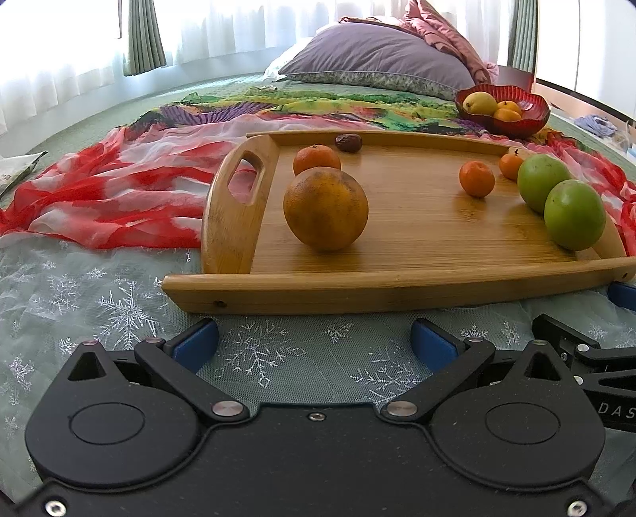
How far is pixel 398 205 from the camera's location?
0.754 ft

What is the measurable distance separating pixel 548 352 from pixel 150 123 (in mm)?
609

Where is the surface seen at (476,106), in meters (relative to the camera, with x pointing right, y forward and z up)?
(0.314, 0.473, 0.286)

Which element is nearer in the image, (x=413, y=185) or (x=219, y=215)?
(x=219, y=215)

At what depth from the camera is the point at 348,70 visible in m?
0.829

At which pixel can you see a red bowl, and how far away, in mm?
(517, 121), 417 mm

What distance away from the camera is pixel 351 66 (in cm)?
82.2

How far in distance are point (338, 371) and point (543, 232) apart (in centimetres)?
21.4

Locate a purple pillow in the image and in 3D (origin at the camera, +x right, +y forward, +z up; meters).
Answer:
[374, 60], at (0.183, 0.792, 0.608)

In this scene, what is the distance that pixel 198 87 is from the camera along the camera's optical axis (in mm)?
1132

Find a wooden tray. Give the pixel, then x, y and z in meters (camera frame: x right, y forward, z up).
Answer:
(398, 296), at (0.041, 0.146, -0.023)

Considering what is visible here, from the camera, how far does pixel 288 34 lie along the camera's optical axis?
127.7 cm

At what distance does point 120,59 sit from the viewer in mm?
1094

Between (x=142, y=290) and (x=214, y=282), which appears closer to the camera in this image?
(x=214, y=282)

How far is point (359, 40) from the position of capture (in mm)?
811

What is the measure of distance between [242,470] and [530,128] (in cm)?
62.8

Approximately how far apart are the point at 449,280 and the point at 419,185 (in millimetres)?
142

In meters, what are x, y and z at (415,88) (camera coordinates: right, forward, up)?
(0.301, 0.772, 0.496)

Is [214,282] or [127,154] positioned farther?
[127,154]

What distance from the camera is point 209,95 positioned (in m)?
0.773
